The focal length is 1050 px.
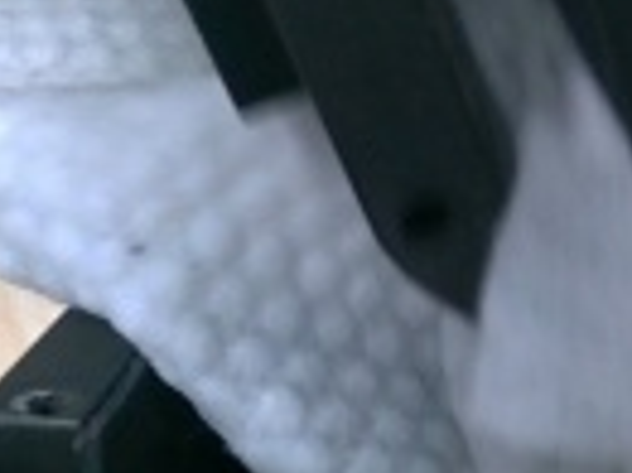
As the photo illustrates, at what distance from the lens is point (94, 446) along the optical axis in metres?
0.073

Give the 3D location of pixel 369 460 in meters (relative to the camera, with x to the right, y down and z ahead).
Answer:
(0.003, 0.013, 0.061)

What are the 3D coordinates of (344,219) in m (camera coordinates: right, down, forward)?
(0.002, -0.001, 0.059)

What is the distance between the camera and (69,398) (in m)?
0.076

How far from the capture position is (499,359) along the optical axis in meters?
0.053

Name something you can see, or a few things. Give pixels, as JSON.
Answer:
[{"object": "wipe", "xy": [151, 214]}]

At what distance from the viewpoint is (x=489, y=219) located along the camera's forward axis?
4.9cm

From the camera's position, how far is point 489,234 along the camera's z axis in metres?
0.050

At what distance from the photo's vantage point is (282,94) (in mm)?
58

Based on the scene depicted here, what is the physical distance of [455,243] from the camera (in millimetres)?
50

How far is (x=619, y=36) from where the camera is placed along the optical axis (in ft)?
0.155
